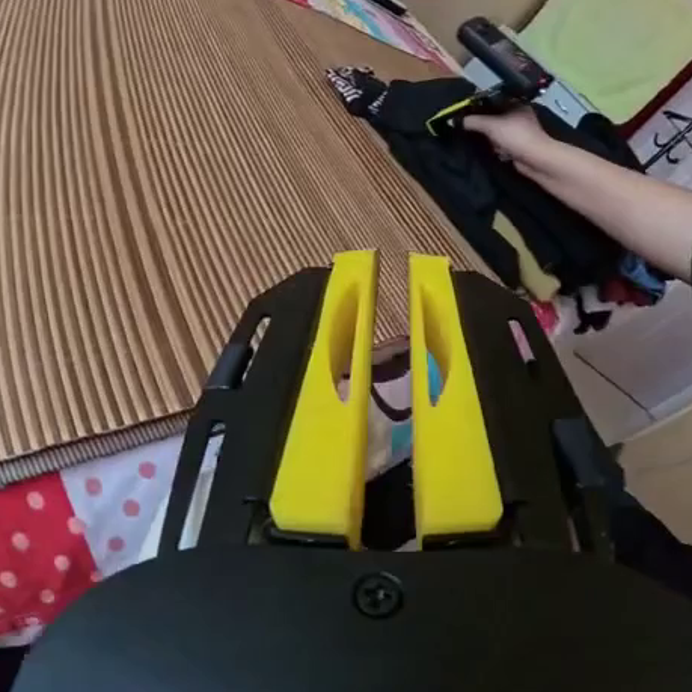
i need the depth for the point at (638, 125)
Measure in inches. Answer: 75.9 inches
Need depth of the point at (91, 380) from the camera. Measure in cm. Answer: 22.7 centimetres
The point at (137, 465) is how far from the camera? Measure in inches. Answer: 8.8 inches
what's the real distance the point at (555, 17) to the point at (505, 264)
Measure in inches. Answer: 96.4 inches
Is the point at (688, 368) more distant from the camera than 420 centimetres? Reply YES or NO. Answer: NO
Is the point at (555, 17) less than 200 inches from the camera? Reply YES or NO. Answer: YES
